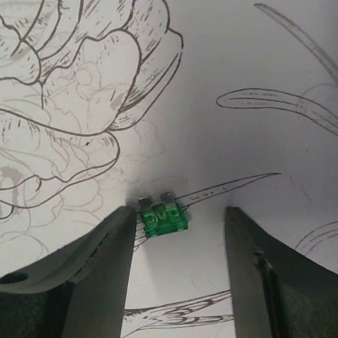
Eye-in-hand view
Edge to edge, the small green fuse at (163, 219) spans 1.9 cm.
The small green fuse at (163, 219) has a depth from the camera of 14.9 cm.
